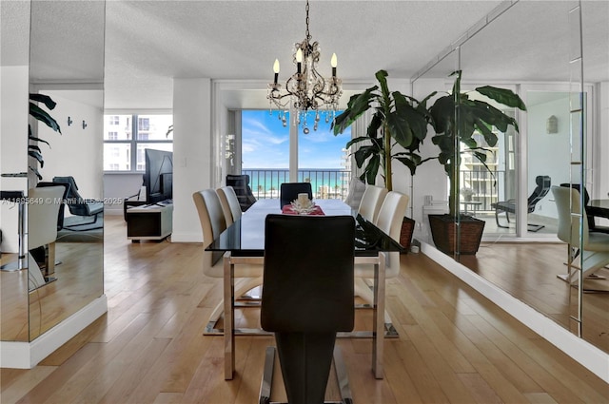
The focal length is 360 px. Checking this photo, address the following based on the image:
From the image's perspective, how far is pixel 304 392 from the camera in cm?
149

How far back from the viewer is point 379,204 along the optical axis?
9.92 ft

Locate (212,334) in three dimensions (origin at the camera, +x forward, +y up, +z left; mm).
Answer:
(2316, -843, 585)

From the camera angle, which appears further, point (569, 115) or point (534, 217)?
point (534, 217)

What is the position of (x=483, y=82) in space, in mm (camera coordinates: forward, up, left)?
(3182, 1049, -1570)

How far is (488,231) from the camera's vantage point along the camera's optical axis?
3.18 metres

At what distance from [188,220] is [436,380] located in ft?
14.5

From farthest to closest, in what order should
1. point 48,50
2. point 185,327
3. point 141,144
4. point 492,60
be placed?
point 141,144
point 492,60
point 185,327
point 48,50

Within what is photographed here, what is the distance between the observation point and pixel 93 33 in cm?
251

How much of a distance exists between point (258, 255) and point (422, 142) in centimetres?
365

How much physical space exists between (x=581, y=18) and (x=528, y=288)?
1709mm

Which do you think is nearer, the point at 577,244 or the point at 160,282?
the point at 577,244

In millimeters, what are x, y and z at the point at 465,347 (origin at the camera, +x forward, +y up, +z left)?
(2158, -864, -957)

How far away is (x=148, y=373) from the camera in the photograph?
6.08ft

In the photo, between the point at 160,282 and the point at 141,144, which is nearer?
the point at 160,282

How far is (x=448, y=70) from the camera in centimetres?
397

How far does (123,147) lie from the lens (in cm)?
849

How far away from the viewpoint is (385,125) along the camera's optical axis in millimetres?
4367

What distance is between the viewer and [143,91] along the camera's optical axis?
20.7ft

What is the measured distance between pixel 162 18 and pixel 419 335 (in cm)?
346

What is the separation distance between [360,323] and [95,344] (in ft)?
5.46

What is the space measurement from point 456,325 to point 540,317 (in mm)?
513

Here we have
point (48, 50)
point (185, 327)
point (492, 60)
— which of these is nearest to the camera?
point (48, 50)
